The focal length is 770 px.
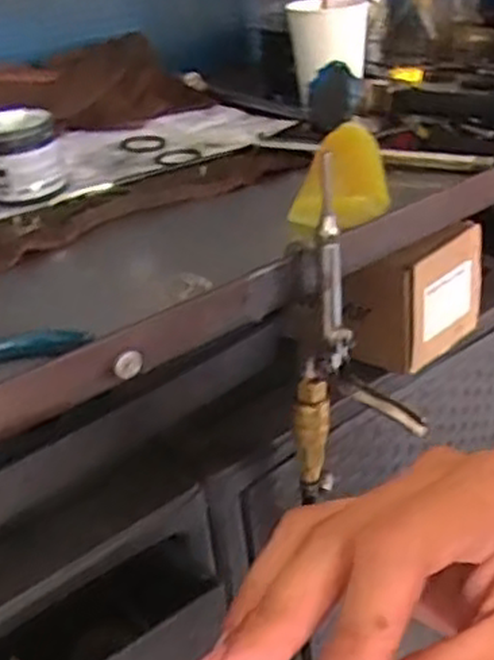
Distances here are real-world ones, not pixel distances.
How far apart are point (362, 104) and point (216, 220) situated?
0.532 ft

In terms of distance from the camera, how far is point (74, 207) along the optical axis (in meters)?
0.508

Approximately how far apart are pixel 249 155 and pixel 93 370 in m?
0.300

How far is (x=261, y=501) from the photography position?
508mm

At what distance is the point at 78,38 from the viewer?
73.0 centimetres

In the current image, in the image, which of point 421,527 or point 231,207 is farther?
point 231,207

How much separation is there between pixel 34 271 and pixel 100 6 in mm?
393

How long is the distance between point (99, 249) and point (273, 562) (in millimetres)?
284

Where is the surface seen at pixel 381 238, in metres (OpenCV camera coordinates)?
(0.077, -0.052, 0.435)

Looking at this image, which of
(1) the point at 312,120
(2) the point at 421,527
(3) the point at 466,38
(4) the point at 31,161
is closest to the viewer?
(2) the point at 421,527

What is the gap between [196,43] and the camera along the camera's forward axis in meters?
0.790

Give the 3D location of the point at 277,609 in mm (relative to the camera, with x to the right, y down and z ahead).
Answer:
(8, 76, 206)

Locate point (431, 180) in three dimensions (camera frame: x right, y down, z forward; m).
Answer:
(0.136, -0.110, 0.557)

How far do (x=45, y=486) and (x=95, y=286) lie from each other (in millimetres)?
118

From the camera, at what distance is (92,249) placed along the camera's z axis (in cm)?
46.6

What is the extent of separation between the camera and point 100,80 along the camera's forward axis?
0.647 m

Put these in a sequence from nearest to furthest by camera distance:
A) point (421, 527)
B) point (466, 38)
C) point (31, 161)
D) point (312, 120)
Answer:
point (421, 527) < point (31, 161) < point (312, 120) < point (466, 38)

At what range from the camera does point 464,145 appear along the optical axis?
56.1 centimetres

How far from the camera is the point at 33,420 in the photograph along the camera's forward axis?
324mm

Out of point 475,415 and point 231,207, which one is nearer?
point 231,207

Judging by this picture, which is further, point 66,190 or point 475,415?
point 475,415

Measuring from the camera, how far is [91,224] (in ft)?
1.581

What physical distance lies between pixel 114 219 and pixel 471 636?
351 mm
